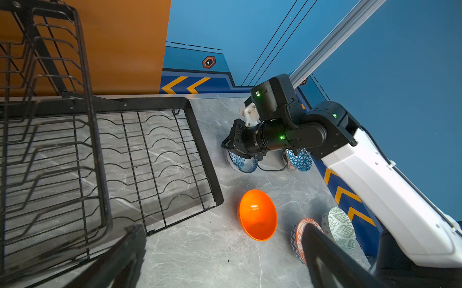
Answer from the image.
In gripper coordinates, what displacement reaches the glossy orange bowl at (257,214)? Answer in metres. Go 0.092 metres to the right, 0.274 metres down and 0.246 metres forward.
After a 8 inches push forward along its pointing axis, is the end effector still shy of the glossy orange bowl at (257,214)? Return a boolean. true
